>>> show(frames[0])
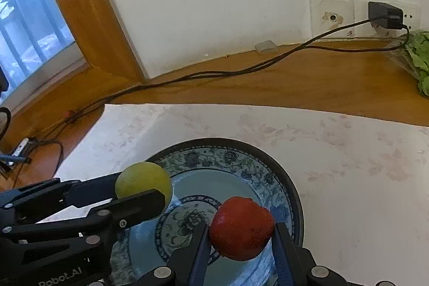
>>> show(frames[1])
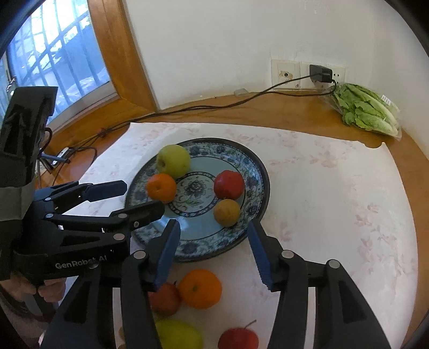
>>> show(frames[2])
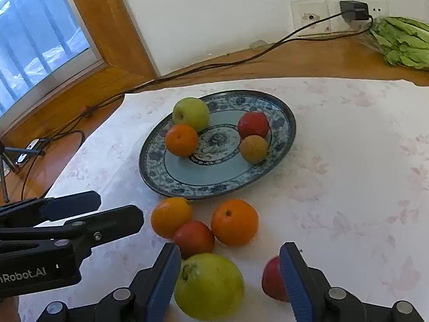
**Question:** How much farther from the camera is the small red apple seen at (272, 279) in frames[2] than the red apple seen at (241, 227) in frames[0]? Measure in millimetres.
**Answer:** 32

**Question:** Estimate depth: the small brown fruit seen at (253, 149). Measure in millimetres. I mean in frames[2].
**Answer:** 214

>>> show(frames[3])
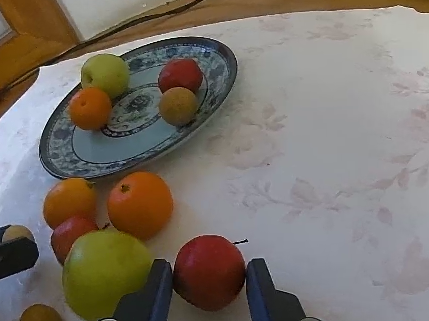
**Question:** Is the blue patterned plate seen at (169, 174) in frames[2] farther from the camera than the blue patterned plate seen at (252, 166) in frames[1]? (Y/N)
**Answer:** Y

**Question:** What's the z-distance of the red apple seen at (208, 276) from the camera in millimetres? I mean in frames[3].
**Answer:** 113

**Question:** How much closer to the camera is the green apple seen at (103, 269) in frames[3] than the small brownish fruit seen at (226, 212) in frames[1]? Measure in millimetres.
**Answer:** 33

